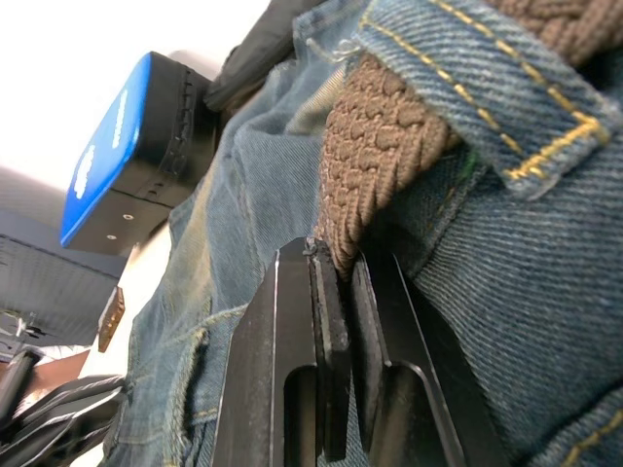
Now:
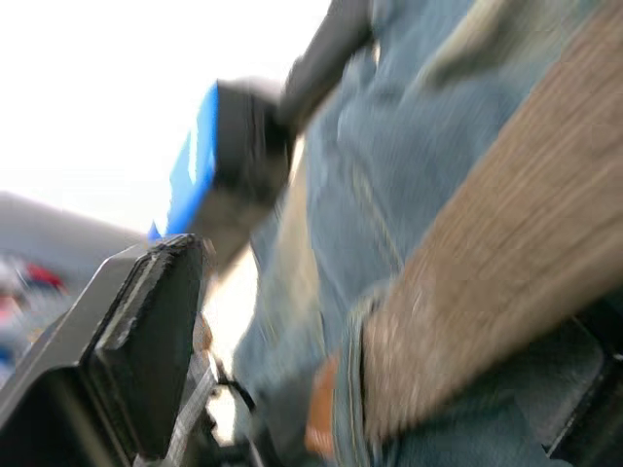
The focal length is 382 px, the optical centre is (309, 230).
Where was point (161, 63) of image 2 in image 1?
[93, 24]
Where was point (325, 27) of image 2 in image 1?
[259, 27]
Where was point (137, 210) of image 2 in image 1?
[58, 169]
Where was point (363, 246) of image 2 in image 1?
[240, 248]
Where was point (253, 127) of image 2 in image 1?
[183, 108]
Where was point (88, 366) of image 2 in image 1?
on the gripper
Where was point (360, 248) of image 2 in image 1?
[238, 249]
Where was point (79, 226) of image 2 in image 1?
out of view
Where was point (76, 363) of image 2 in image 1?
on the gripper
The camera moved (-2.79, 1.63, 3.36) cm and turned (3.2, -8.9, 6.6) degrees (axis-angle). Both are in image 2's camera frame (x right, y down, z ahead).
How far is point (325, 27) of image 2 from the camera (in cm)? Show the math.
In image 1: (259, 27)
Lens distortion: small
With the camera's turn undone = (259, 27) rotated by (-3.2, 8.9, -6.6) degrees = (298, 59)
Parallax in y = 59 - 27 = 32 px
Pixels from centre = 59 - 230 = -171 px
Depth = (focal length * move down - pixels from centre * move ahead) / parallax = (382 * 1.63 - (-171) * 3.36) / 32 = (622.66 - (-574.56)) / 32 = 1197.22 / 32 = 37.4 cm
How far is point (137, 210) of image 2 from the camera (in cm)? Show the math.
In image 1: (58, 169)
Lens distortion: small
With the camera's turn undone = (58, 169) rotated by (-3.2, 8.9, -6.6) degrees = (133, 218)
Parallax in y = 218 - 210 = 8 px, too small to triangulate
Estimated depth ~ 81.3 cm
